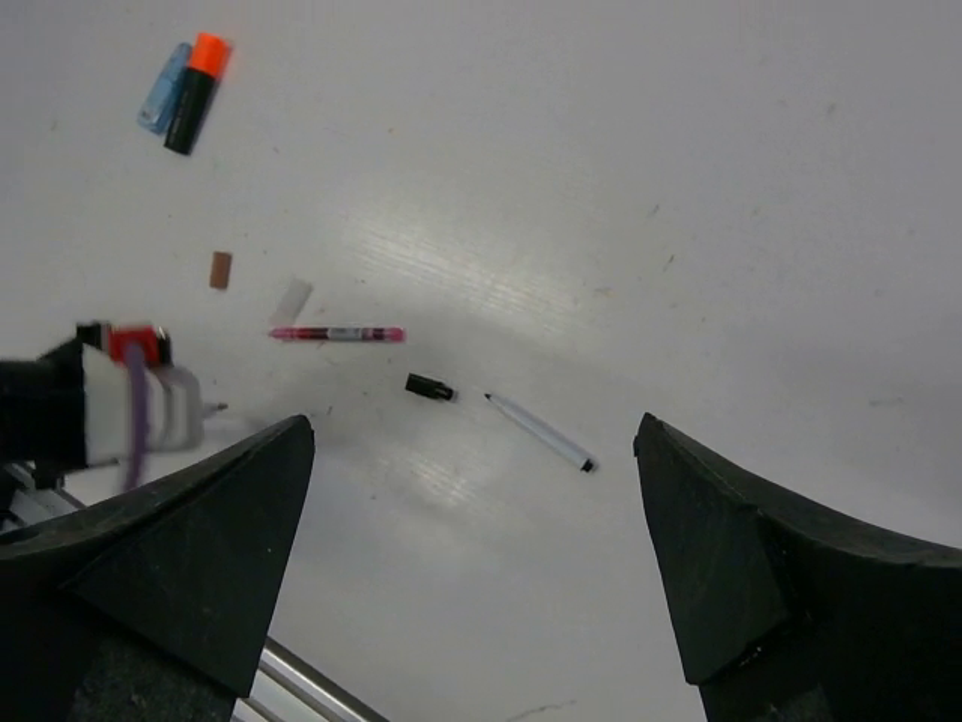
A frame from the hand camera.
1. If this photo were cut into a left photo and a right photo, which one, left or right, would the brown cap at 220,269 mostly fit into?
left
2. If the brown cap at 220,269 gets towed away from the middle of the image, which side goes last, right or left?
right
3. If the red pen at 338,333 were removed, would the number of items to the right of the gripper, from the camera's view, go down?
no
